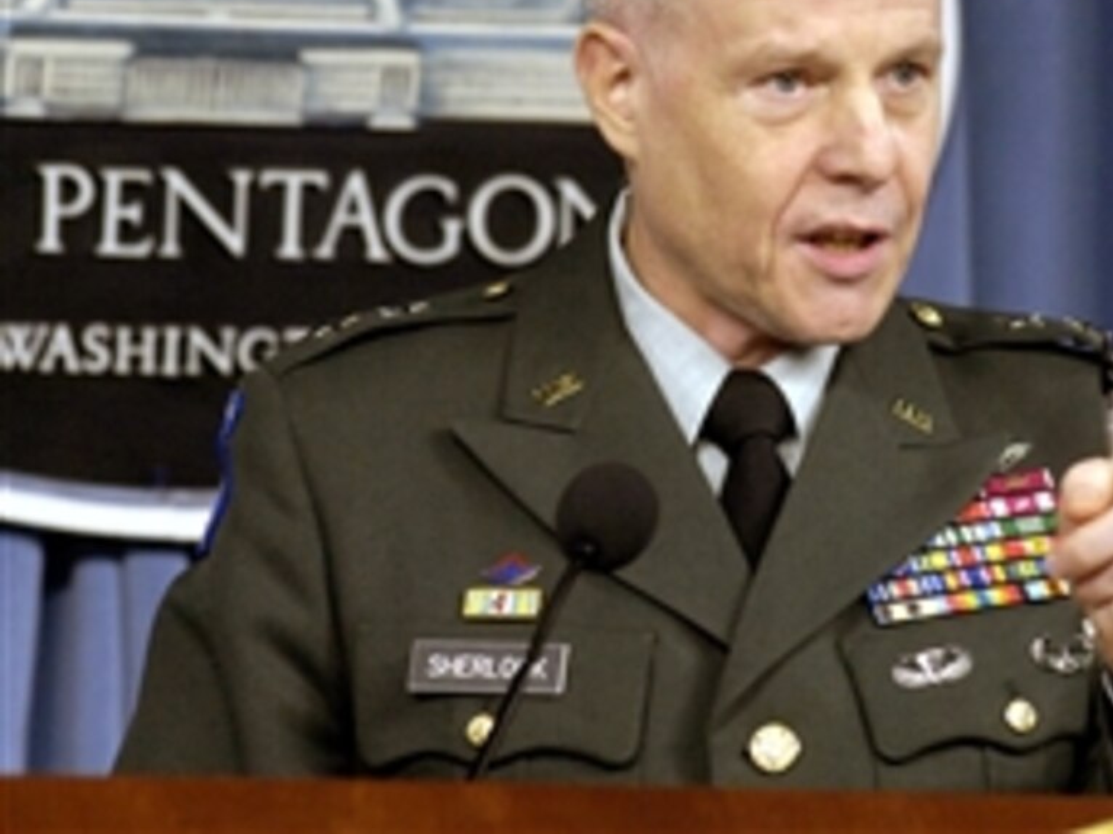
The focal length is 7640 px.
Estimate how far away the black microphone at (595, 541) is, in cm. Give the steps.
Edges: (627, 464), (470, 781)
Actual size across the line of sight ~ 15.9 cm
Size in pixels = sqrt((627 - 470)**2 + (781 - 464)**2) = 354 px
Distance = focal length * actual size / size in pixels = 7640 * 15.9 / 354 = 343.2 cm
